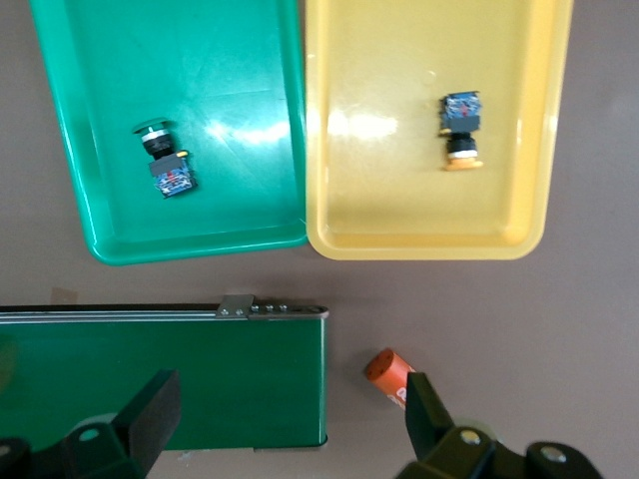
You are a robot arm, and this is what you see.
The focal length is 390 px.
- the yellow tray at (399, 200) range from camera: 442mm
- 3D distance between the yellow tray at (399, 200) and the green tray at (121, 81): 327mm
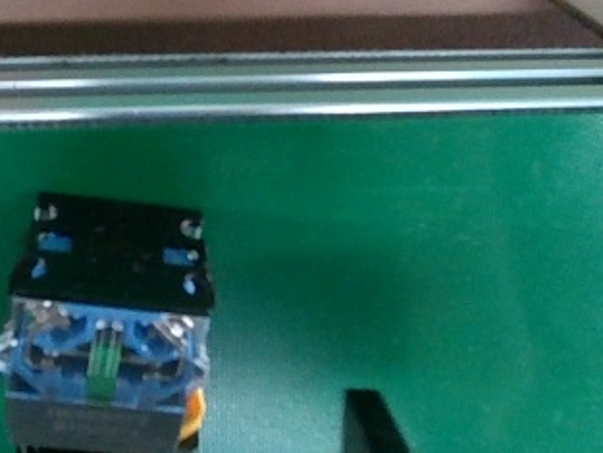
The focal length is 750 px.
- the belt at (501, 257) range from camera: 163mm
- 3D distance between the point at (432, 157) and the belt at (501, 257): 31mm
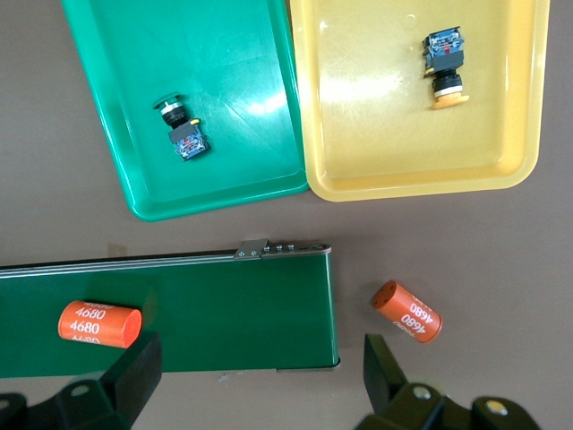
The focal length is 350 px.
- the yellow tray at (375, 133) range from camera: 425mm
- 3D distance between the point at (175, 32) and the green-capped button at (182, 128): 117mm
